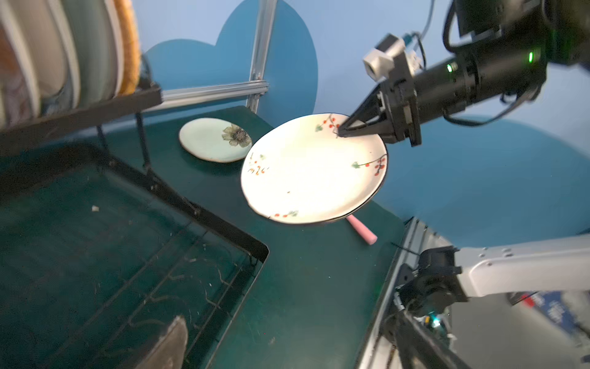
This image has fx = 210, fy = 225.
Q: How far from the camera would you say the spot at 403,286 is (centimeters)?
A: ~43.6 cm.
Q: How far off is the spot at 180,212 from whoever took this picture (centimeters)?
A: ~41.1 cm.
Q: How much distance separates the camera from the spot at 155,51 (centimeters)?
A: ~49.5 cm.
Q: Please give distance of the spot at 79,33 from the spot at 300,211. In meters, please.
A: ~0.235 m.
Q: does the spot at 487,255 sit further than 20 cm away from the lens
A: Yes.
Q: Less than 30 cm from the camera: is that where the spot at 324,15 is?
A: No.
